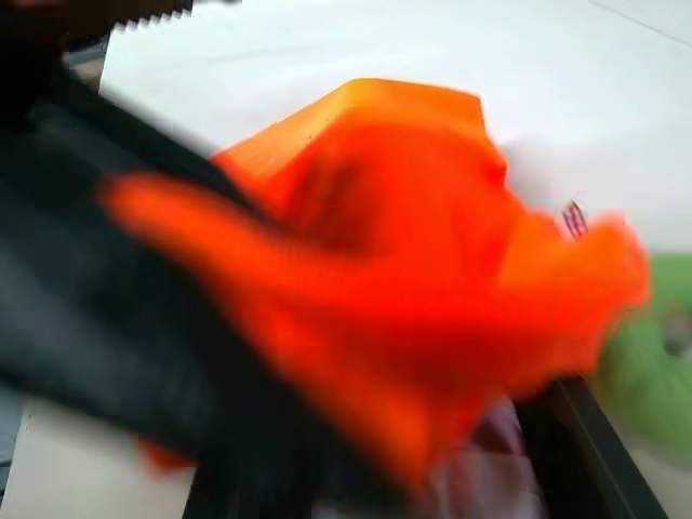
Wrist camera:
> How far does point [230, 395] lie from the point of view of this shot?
Maybe 5.5 cm.
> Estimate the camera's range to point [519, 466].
I'd estimate 7.3 cm.
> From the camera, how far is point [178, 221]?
Around 7.2 cm.
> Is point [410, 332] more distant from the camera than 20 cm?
no
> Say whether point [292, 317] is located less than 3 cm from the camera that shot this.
no
